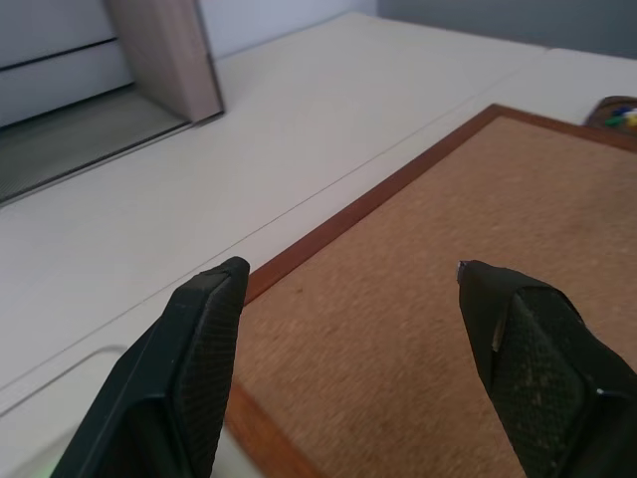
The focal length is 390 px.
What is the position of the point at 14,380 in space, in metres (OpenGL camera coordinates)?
(-0.185, -0.083, -0.232)

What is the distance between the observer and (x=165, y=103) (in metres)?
0.487

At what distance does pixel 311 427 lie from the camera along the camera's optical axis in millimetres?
186

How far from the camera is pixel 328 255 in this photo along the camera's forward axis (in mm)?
270

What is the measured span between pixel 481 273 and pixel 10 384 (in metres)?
0.275

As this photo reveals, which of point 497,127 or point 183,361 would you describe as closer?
point 183,361

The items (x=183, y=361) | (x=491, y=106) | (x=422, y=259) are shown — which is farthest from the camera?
(x=491, y=106)

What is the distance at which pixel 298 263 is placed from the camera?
26.5 cm

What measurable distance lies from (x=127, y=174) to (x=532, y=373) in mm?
413

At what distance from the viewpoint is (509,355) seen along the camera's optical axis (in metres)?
0.075

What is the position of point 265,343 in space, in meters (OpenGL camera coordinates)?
(-0.031, -0.057, -0.223)

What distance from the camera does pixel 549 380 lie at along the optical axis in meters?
0.063

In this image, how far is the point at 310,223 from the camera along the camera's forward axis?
315 millimetres

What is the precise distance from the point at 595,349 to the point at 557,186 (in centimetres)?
28.5

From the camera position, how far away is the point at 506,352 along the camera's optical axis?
7.6 centimetres

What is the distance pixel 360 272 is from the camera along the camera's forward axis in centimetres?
25.6

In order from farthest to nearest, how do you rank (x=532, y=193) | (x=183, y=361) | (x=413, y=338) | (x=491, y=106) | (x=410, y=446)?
(x=491, y=106) → (x=532, y=193) → (x=413, y=338) → (x=410, y=446) → (x=183, y=361)

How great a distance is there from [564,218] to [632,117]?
0.187m

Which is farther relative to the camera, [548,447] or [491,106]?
[491,106]

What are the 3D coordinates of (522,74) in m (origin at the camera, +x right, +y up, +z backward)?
(0.257, 0.217, -0.491)

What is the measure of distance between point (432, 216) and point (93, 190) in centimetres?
32.2

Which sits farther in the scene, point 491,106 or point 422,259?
point 491,106

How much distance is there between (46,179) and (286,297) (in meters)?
0.316
